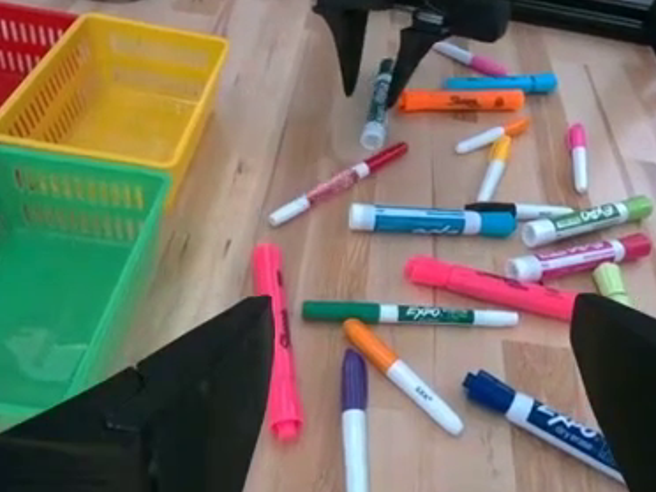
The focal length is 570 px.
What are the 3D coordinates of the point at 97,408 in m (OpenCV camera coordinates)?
(-0.025, 0.018, 0.066)

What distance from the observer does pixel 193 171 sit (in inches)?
16.81

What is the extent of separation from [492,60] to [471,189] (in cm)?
21.0

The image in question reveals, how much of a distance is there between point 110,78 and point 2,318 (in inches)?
8.70

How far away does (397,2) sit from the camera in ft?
1.34

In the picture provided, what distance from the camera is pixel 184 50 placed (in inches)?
17.63

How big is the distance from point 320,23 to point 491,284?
14.13 inches

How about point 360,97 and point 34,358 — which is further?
point 360,97

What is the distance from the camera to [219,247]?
382 mm

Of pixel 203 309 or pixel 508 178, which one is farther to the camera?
pixel 508 178

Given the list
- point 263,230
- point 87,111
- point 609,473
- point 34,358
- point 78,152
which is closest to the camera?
point 609,473

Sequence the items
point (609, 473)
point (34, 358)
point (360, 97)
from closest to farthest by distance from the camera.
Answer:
point (609, 473) → point (34, 358) → point (360, 97)

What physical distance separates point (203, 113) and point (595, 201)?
0.31 m

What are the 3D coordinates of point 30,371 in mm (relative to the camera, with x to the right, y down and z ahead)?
(-154, 65, 313)

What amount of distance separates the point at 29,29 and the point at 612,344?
0.49 metres

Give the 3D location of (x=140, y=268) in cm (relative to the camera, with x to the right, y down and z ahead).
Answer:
(-10.0, 1.2, 31.8)

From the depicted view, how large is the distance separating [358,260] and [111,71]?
0.843 feet

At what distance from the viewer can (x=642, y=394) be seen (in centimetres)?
8.1

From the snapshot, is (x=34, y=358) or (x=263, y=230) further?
(x=263, y=230)

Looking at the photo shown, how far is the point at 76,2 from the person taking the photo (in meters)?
0.56

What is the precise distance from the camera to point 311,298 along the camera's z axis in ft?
1.19

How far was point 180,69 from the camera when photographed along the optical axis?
459 mm

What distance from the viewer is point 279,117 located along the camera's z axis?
1.570 feet
